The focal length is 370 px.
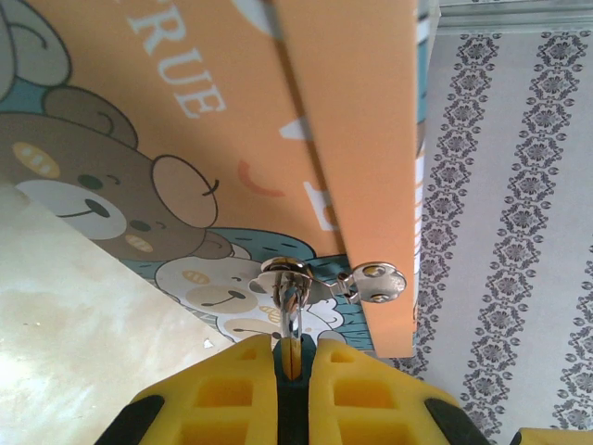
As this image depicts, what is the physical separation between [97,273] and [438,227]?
2.130 ft

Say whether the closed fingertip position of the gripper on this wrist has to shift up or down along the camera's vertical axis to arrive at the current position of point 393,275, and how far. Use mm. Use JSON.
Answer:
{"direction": "up", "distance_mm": 23}

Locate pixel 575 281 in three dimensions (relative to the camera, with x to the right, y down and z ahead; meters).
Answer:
(0.465, 0.091, 0.587)

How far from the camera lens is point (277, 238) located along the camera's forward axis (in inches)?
2.96

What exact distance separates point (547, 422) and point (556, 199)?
14.37 inches

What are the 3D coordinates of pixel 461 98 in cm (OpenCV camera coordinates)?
(32.7, -24.2, 68.9)

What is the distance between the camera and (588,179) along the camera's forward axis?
1.951ft

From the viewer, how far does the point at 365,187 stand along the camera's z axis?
57 mm

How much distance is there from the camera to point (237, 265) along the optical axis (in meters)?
0.088

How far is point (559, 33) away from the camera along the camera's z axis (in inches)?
24.95

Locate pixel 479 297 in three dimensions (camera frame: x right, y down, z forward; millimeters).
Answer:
(336, 127, 643)

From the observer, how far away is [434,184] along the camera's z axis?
2.280ft

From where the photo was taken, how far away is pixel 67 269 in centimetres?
12.7

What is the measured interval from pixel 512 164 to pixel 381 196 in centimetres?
70.7

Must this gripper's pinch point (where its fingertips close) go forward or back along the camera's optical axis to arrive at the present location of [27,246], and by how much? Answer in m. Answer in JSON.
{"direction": "forward", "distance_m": 0.020}

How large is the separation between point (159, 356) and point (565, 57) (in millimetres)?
789

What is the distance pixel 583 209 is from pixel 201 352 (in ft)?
2.181

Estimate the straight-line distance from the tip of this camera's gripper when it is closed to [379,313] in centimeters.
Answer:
2.6

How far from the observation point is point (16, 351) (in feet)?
0.384

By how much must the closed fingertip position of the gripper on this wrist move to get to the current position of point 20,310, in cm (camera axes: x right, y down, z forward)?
(-8.8, -0.7, 2.2)

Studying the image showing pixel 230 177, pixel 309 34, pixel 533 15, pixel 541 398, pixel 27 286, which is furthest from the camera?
pixel 533 15

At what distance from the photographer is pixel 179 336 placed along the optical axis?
188 mm

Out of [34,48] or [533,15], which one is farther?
[533,15]

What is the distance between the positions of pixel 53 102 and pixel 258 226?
0.039 meters

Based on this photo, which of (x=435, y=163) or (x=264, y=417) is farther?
(x=435, y=163)

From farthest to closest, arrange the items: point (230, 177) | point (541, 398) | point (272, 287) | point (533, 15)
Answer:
point (533, 15) > point (541, 398) > point (272, 287) > point (230, 177)
